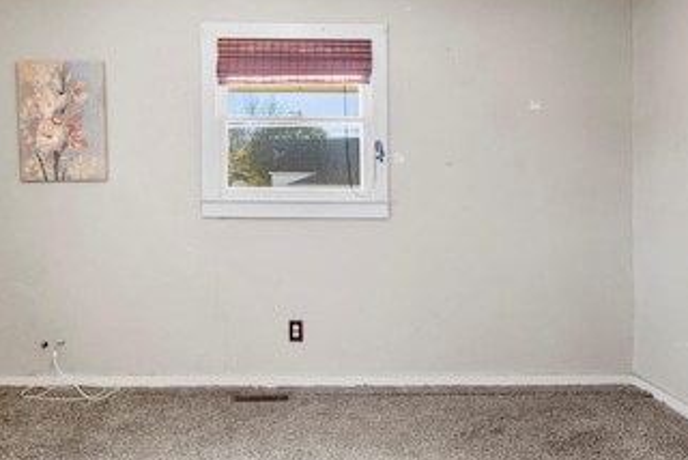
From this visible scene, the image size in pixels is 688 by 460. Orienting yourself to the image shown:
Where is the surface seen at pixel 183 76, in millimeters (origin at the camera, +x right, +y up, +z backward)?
(-949, 907, -3559)

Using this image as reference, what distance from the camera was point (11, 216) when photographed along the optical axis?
3499 mm

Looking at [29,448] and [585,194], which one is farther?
[585,194]

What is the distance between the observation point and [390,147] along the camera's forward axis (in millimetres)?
3717

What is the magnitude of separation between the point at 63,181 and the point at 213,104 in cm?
100

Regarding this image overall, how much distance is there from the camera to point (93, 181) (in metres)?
3.53

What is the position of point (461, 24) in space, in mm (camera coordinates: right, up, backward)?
(673, 1216, -3735)

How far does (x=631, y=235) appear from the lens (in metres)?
3.91

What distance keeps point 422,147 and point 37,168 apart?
2263 millimetres

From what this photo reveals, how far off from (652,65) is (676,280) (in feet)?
3.87

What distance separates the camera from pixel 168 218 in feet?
11.8

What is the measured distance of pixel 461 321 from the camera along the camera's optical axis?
383 cm

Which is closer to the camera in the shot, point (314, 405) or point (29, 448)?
point (29, 448)

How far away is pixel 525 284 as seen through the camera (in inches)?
152

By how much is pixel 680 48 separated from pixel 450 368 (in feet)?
6.94

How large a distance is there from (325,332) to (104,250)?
54.9 inches

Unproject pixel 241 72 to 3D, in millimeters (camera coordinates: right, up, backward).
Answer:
(-607, 929, -3580)

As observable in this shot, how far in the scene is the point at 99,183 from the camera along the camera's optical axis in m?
3.55

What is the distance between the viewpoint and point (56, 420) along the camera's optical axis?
3101 millimetres

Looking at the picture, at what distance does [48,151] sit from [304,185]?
152 cm
